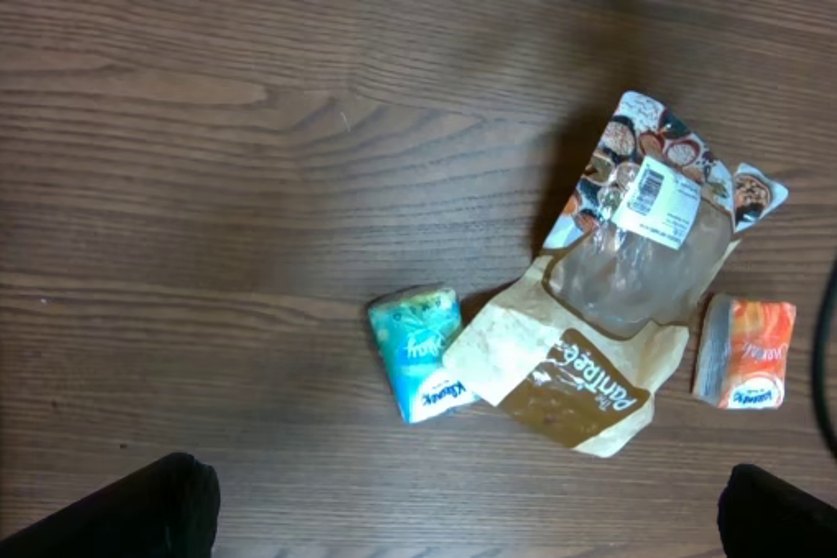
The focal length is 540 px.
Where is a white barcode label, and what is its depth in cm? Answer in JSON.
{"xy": [656, 211], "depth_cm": 29.5}
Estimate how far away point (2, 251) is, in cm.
29.5
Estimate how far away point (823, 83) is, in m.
0.374
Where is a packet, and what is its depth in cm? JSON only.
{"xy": [566, 353], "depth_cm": 30.5}
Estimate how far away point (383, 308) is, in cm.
31.0
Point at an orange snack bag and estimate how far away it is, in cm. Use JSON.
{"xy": [745, 339], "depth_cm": 34.9}
